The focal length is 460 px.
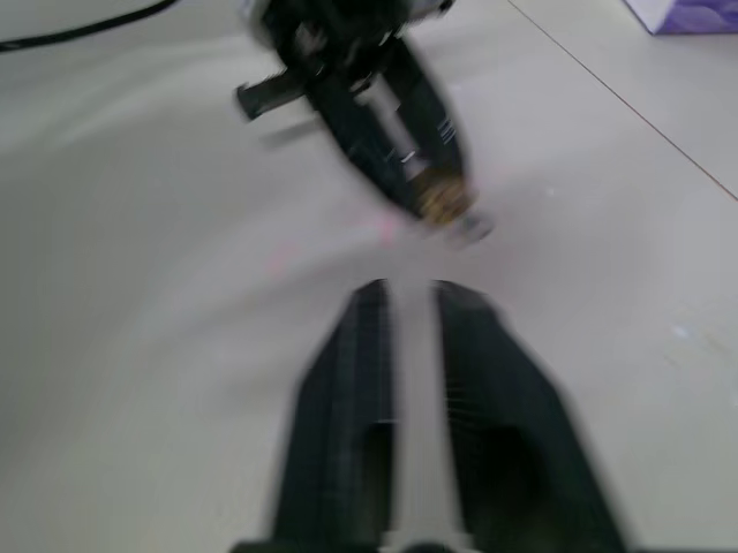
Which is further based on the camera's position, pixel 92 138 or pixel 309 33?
pixel 92 138

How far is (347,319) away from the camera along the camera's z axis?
8.5 cm

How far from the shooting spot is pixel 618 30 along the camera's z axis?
35.8 cm

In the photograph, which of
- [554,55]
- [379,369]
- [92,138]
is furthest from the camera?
[554,55]

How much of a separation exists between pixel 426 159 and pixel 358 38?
0.051 meters

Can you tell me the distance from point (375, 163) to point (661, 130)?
241mm

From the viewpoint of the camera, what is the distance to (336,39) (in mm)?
164

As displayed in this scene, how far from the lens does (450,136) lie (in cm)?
18.2

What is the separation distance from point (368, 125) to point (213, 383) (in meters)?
0.116

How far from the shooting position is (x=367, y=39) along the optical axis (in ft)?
0.557

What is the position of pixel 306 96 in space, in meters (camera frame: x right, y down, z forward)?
(-0.023, -0.071, 0.179)

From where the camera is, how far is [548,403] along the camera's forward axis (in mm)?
69

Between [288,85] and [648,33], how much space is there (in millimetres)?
333

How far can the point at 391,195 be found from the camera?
0.169 m

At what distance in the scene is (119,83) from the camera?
0.261 metres

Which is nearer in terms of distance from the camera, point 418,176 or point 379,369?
point 379,369

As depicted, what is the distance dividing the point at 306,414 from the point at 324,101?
136 millimetres

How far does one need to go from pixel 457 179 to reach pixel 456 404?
0.120m

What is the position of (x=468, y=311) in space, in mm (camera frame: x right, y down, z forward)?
(19, 6, 83)

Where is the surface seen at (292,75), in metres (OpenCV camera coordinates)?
(-0.028, -0.080, 0.180)

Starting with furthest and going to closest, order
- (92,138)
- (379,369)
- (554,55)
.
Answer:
(554,55) > (92,138) > (379,369)

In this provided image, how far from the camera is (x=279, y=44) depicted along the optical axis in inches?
6.97
